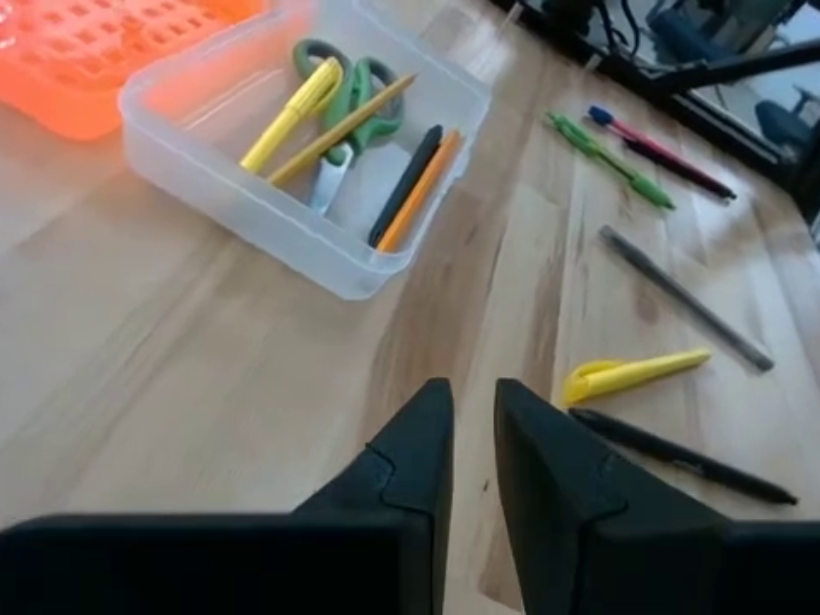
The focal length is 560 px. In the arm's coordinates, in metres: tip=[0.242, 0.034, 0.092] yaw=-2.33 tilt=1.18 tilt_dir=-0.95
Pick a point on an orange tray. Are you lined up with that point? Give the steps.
Orange tray: at (52, 53)
Spot straight below the gripper: (331, 579)
Gap right in the picture: about -0.169 m
Gap up in the picture: about 0.200 m
Picture right, in the arm's axes = (cos(yaw), sin(yaw)) = (cos(-2.33), sin(-2.33)) = (-0.688, -0.725)
Picture up, in the arm's axes = (-sin(yaw), cos(yaw)) = (0.725, -0.688)
Move = gap right * picture right + gap up * picture up = -0.169 * (-0.688, -0.725) + 0.200 * (0.725, -0.688) = (0.261, -0.015) m
New position = tip + move = (0.242, 0.034) + (0.261, -0.015) = (0.503, 0.019) m
Length of the move = sqrt(0.261^2 + (-0.015)^2) = 0.261 m
Lined up (within 0.02 m)? 0.261 >= 0.02, so no
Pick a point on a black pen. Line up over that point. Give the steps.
Black pen: at (624, 434)
Spot straight below the gripper: (331, 579)
Gap right in the picture: about 0.137 m
Gap up in the picture: about 0.087 m
Picture right, in the arm's axes = (cos(yaw), sin(yaw)) = (cos(-2.33), sin(-2.33)) = (-0.688, -0.725)
Picture up, in the arm's axes = (-sin(yaw), cos(yaw)) = (0.725, -0.688)
Move = gap right * picture right + gap up * picture up = 0.137 * (-0.688, -0.725) + 0.087 * (0.725, -0.688) = (-0.031, -0.159) m
New position = tip + move = (0.242, 0.034) + (-0.031, -0.159) = (0.211, -0.125) m
Length of the move = sqrt((-0.031)^2 + (-0.159)^2) = 0.162 m
Already lined up (within 0.02 m)? 0.162 >= 0.02, so no
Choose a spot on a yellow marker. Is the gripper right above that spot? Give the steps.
Yellow marker: at (602, 376)
Spot straight below the gripper: (331, 579)
Gap right in the picture: about 0.125 m
Gap up in the picture: about 0.115 m
Picture right, in the arm's axes = (cos(yaw), sin(yaw)) = (cos(-2.33), sin(-2.33)) = (-0.688, -0.725)
Picture up, in the arm's axes = (-sin(yaw), cos(yaw)) = (0.725, -0.688)
Move = gap right * picture right + gap up * picture up = 0.125 * (-0.688, -0.725) + 0.115 * (0.725, -0.688) = (-0.003, -0.170) m
New position = tip + move = (0.242, 0.034) + (-0.003, -0.170) = (0.239, -0.136) m
Length of the move = sqrt((-0.003)^2 + (-0.170)^2) = 0.170 m
Lined up (within 0.02 m)? 0.170 >= 0.02, so no
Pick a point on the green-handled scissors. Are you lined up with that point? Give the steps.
Green-handled scissors: at (313, 50)
Spot straight below the gripper: (331, 579)
Gap right in the picture: about -0.061 m
Gap up in the picture: about 0.299 m
Picture right, in the arm's axes = (cos(yaw), sin(yaw)) = (cos(-2.33), sin(-2.33)) = (-0.688, -0.725)
Picture up, in the arm's axes = (-sin(yaw), cos(yaw)) = (0.725, -0.688)
Move = gap right * picture right + gap up * picture up = -0.061 * (-0.688, -0.725) + 0.299 * (0.725, -0.688) = (0.259, -0.161) m
New position = tip + move = (0.242, 0.034) + (0.259, -0.161) = (0.501, -0.127) m
Length of the move = sqrt(0.259^2 + (-0.161)^2) = 0.305 m
Lined up (within 0.02 m)? 0.305 >= 0.02, so no
